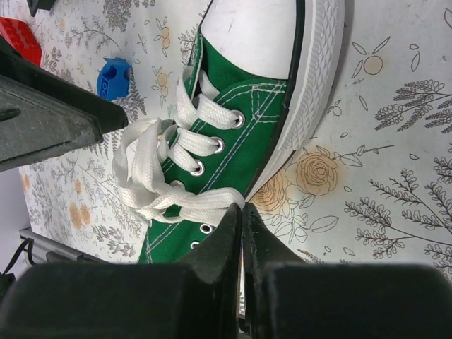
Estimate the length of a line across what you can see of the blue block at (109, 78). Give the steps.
True size ≈ 2.8 cm
Endpoints: (98, 77), (129, 81)
Size in pixels = √((129 - 98)² + (81 - 77)²) = 31 px
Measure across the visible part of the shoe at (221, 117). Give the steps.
True size ≈ 7.1 cm
Endpoints: (178, 88), (285, 161)
Size in pixels = √((285 - 178)² + (161 - 88)²) = 130 px
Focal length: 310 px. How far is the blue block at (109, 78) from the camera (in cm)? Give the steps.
Distance from the camera = focal length × true size / size in pixels = 310 × 2.8 / 31 = 28.0 cm
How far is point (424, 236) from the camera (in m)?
0.149
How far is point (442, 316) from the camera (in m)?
0.030
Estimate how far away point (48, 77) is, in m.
0.183
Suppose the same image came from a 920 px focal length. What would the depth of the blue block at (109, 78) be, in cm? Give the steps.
Distance from the camera = focal length × true size / size in pixels = 920 × 2.8 / 31 = 83.1 cm
